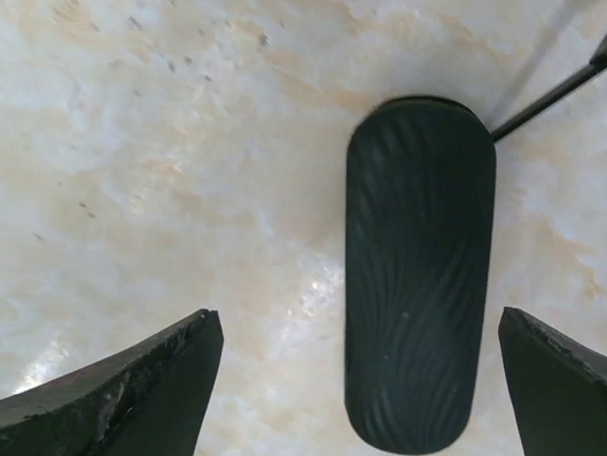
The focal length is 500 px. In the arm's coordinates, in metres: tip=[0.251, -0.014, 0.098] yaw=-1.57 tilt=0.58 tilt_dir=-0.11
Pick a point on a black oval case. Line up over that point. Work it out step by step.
Black oval case: at (419, 271)
Spot straight below the gripper: (351, 260)
Offset right in the image ≈ 0.028 m
Offset up in the image ≈ -0.004 m
Image right, in the arm's axes = (cos(yaw), sin(yaw)) = (cos(-1.57), sin(-1.57)) = (0.001, -1.000)
Image up, in the arm's axes = (-sin(yaw), cos(yaw)) = (1.000, 0.001)
Move = offset right × image right + offset up × image up = 0.028 × (0.001, -1.000) + (-0.004) × (1.000, 0.001) = (-0.004, -0.028) m
Goal = tip + move = (0.251, -0.014) + (-0.004, -0.028) = (0.247, -0.042) m
Distance to move = √((-0.004)² + (-0.028)²) = 0.028 m
Lined up before moving (within 0.02 m)? 0.028 ≥ 0.02, so no
